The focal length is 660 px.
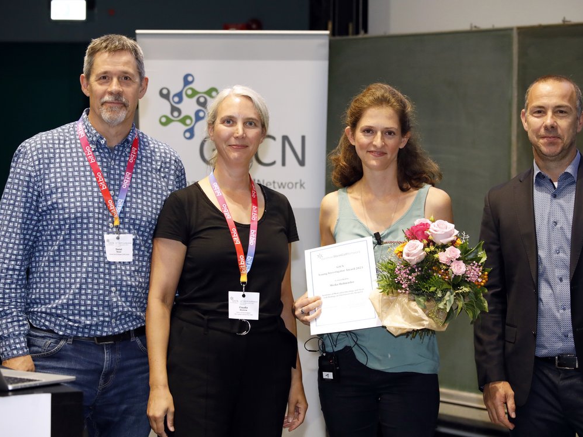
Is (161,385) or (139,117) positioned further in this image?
(139,117)

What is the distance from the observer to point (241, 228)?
2.50 metres

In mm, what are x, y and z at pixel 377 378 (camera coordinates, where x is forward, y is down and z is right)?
(2508, 609, 326)

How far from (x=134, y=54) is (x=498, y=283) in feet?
5.75

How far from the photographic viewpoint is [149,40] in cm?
441

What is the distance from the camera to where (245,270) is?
2435 millimetres

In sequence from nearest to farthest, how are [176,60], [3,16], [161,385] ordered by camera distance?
1. [161,385]
2. [176,60]
3. [3,16]

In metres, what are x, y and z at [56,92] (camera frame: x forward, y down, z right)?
(6.68, -1.26, -2.36)

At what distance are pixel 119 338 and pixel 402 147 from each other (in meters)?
1.41

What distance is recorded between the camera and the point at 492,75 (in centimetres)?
482

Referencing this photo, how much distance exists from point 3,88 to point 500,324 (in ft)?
19.0

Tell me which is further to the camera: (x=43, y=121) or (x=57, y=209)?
(x=43, y=121)

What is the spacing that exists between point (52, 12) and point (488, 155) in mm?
4379

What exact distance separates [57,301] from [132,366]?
37 centimetres

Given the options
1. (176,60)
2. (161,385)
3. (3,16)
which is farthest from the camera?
(3,16)

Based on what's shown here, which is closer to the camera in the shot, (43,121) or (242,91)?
(242,91)

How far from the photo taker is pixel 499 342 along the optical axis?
2.64 m

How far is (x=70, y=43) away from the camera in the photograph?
21.4 ft

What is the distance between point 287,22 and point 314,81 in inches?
82.6

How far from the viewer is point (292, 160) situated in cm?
438

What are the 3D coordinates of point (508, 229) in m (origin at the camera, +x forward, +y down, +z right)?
(2.65, 0.05, 0.88)

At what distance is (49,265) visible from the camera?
8.11ft

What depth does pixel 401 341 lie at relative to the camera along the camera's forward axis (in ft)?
8.27
